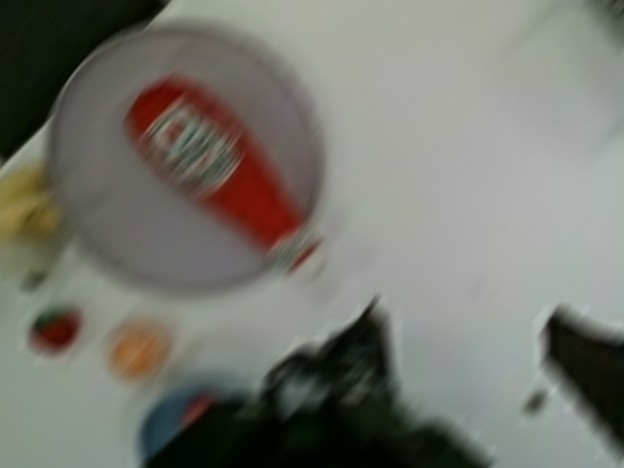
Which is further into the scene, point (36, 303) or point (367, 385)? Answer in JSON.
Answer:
{"result": "point (36, 303)"}
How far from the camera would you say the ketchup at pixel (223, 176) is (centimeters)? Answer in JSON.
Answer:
{"result_cm": 52.4}
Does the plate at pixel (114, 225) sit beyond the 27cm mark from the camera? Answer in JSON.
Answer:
{"result": true}
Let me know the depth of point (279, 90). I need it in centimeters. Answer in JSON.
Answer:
{"result_cm": 55.9}
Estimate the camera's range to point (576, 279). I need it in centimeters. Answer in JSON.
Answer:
{"result_cm": 55.3}
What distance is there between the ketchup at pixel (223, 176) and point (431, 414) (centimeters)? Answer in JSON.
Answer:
{"result_cm": 28.9}
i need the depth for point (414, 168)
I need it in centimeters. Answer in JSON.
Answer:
{"result_cm": 56.3}
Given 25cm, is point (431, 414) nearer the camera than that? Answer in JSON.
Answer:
{"result": false}
